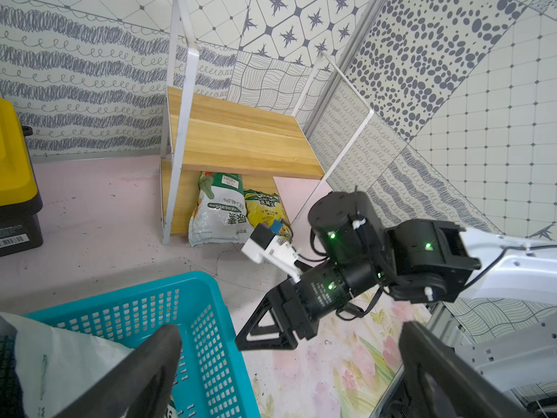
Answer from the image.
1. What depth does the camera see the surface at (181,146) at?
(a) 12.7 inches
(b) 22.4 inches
(a)
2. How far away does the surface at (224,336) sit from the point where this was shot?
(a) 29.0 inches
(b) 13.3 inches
(b)
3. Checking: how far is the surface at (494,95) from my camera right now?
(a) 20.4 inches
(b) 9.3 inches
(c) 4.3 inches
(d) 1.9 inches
(a)
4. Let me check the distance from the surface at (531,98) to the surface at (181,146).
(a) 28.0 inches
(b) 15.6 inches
(a)
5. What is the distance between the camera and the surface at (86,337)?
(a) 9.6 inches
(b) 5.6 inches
(a)
